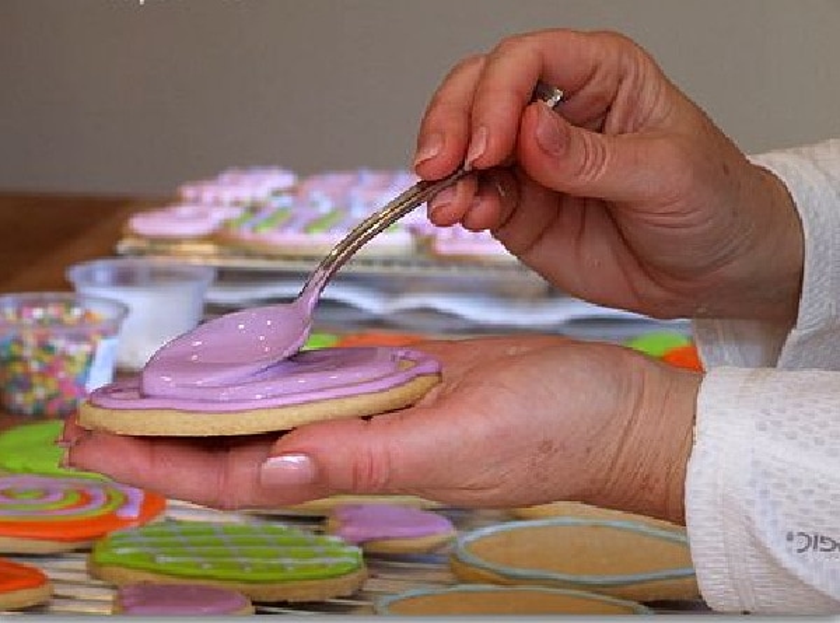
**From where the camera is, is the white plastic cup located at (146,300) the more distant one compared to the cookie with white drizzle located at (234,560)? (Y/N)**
Y.

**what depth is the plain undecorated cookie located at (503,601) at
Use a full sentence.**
From the viewpoint of this photo, the plain undecorated cookie located at (503,601) is 36.8 inches away.

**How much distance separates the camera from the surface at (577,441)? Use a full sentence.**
From where the picture was taken, the surface at (577,441) is about 32.7 inches away.

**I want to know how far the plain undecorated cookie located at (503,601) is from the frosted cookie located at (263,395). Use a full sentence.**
Taking depth into account, the plain undecorated cookie located at (503,601) and the frosted cookie located at (263,395) are 5.2 inches apart.

